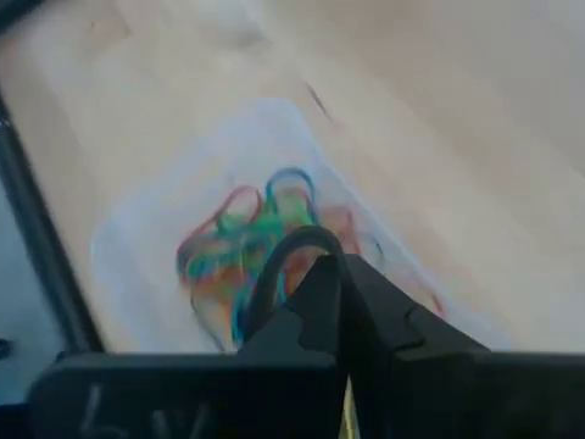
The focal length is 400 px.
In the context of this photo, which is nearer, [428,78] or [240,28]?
[428,78]

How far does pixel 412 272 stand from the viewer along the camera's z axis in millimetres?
254

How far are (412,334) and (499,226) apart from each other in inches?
8.56

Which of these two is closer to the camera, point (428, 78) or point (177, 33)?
point (428, 78)

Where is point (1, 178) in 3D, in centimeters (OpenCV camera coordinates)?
(-26.0, -3.7, 35.3)

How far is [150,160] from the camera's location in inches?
12.79

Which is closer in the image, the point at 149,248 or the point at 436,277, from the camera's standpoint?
the point at 436,277

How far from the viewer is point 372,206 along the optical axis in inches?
10.75

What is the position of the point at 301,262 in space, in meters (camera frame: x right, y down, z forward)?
(0.006, 0.029, 0.266)

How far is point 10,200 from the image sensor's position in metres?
0.343

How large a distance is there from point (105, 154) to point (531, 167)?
32.7cm

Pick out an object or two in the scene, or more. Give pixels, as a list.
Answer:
- black rubber band [277, 264]

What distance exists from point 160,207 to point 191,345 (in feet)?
0.355

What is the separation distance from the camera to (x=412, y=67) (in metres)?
0.299

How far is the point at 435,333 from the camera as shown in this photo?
0.066 meters

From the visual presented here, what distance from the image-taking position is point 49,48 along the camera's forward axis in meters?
0.393

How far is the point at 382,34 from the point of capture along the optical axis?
313 millimetres

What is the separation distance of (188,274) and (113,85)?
0.197 meters
